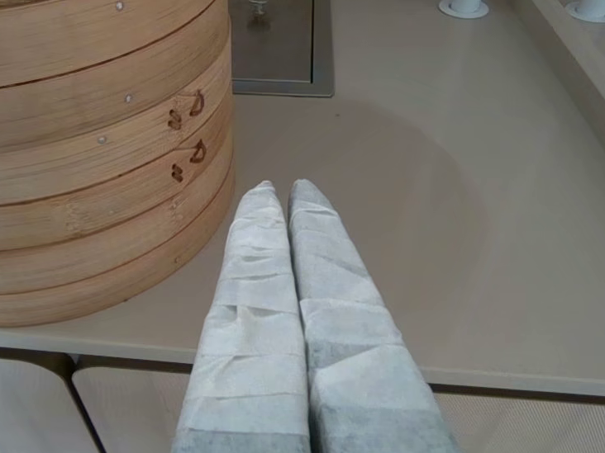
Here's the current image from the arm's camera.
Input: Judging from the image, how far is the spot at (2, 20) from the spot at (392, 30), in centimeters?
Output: Roughly 36.5 centimeters.
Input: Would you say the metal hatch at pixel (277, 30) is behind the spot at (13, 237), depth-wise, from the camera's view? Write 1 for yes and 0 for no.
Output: 1
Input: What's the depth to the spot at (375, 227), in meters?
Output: Depth: 0.319 meters.
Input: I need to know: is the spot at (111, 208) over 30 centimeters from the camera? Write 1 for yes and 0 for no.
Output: 0
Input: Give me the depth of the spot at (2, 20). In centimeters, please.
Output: That's 15.5 centimeters.
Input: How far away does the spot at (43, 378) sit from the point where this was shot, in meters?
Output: 0.255 meters from the camera.
